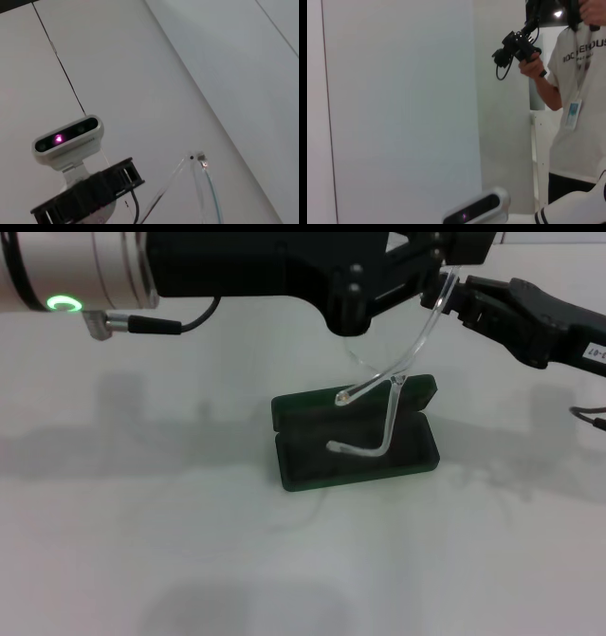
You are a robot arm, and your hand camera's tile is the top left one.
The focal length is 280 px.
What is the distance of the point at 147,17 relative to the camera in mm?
872

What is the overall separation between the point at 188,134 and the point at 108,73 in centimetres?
28.1

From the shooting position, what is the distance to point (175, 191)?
2.395ft

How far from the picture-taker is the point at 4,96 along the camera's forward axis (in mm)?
729

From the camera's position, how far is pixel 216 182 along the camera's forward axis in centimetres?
76.6

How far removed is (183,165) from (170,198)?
0.294 ft

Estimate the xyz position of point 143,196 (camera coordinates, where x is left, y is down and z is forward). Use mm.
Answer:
(23, 212, 720)

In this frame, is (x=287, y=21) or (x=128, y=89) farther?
(x=128, y=89)

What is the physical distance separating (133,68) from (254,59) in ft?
1.131

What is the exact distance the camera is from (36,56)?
0.772 meters

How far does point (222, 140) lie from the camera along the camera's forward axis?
31.45 inches

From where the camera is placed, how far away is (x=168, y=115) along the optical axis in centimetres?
79.0

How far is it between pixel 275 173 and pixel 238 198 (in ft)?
0.423

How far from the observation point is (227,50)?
2.173 ft

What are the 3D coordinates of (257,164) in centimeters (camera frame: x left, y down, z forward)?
(-27.8, 13.5, 75.1)

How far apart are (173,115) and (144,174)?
0.183 metres

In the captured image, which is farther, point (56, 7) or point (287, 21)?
point (56, 7)

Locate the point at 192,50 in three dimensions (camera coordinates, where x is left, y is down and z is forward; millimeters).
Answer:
(-111, -172, 787)

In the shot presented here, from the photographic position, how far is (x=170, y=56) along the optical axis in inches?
33.25

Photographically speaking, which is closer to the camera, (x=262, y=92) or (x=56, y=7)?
(x=262, y=92)

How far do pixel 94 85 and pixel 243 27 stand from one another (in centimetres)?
40.8
